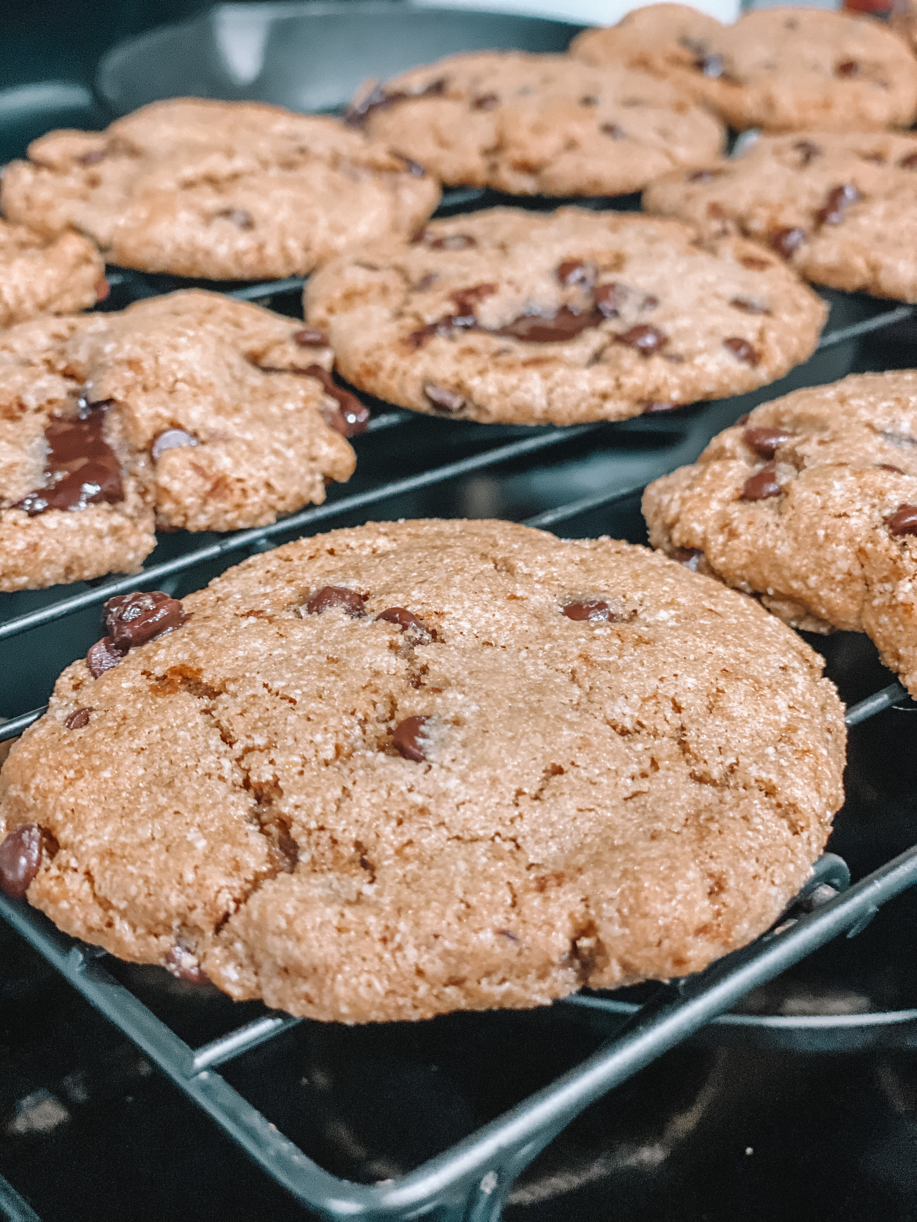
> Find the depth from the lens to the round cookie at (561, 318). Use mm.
277 mm.
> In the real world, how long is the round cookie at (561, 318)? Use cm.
8.4 cm.
